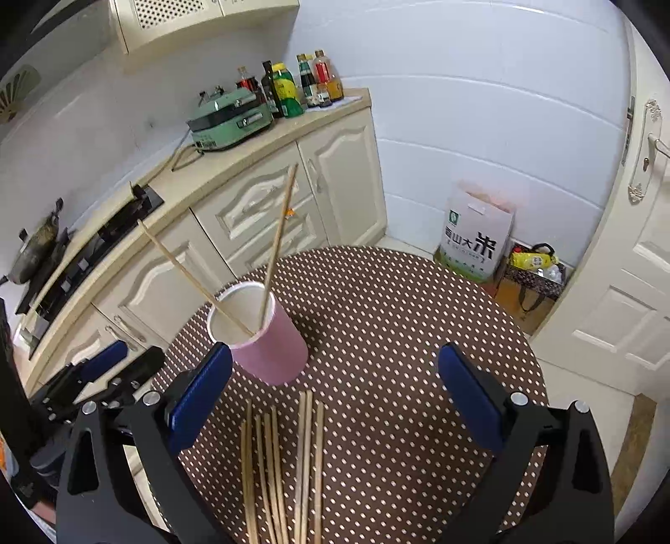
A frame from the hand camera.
Could you estimate how far the worktop located at x=397, y=313 is from the camera?
Answer:
From the lens, the worktop located at x=397, y=313 is about 12.6 in away.
Could you estimate how far the spot at pixel x=333, y=165 is from the camera?
Answer:
From the lens, the spot at pixel x=333, y=165 is about 35.6 in away.
Could you estimate how far the spot at pixel x=426, y=394 is from the camera?
Answer:
From the lens, the spot at pixel x=426, y=394 is about 9.6 in away.
Could you estimate how far the pink cup located at x=268, y=334 is from the camera?
Answer:
From the lens, the pink cup located at x=268, y=334 is about 9.0 in away.
Could you estimate how far the spot at pixel x=541, y=376 is from the camera?
Answer:
From the lens, the spot at pixel x=541, y=376 is about 8.3 in away.
